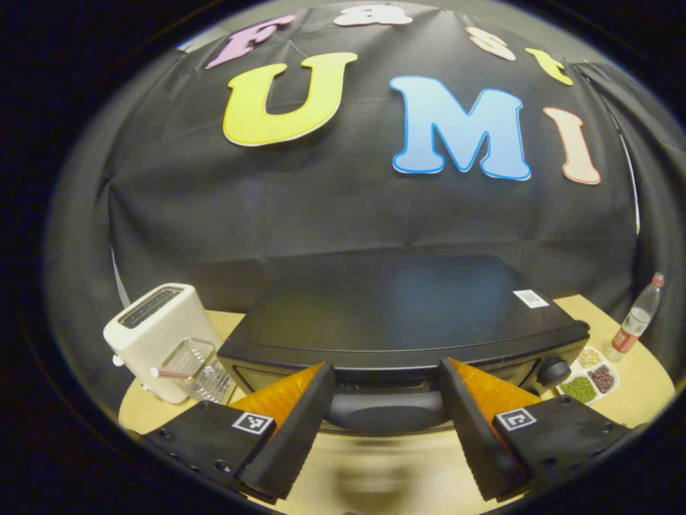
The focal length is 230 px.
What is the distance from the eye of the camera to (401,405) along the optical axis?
108mm

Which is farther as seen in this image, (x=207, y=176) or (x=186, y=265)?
(x=186, y=265)

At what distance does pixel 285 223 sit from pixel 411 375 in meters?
0.424

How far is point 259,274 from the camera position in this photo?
0.519m

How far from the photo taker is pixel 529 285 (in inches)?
8.32

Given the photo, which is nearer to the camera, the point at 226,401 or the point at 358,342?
the point at 358,342

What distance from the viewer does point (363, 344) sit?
16.4 cm

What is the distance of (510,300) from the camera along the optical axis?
0.189 meters

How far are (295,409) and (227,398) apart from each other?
0.322 m

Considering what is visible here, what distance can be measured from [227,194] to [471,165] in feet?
1.808

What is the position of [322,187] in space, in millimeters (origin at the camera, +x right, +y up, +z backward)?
(-46, 164, -452)

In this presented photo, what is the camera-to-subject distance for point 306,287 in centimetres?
27.5

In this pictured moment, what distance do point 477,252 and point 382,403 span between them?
470 millimetres

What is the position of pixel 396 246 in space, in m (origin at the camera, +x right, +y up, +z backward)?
(0.114, 0.027, -0.481)

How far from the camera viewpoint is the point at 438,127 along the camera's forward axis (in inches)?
15.29

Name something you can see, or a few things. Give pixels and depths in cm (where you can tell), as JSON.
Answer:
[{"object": "black electric oven", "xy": [395, 315], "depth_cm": 19.8}, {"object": "clear glass cup", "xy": [199, 368]}, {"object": "white toaster", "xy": [156, 336]}]

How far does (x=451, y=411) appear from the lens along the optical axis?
3.37 inches

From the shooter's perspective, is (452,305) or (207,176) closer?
(452,305)
